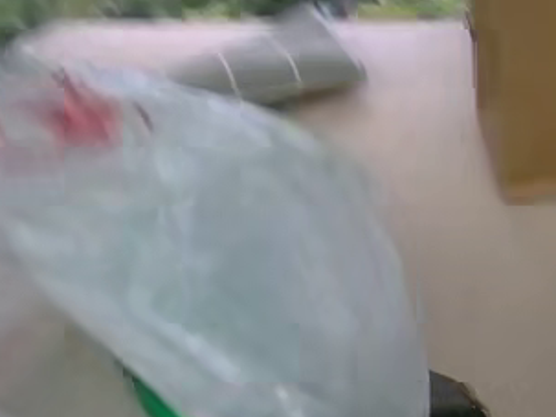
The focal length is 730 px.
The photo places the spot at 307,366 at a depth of 71 mm.
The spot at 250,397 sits 71 mm from the camera.
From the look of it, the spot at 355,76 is 404 mm from the camera.
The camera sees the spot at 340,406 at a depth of 68 mm.
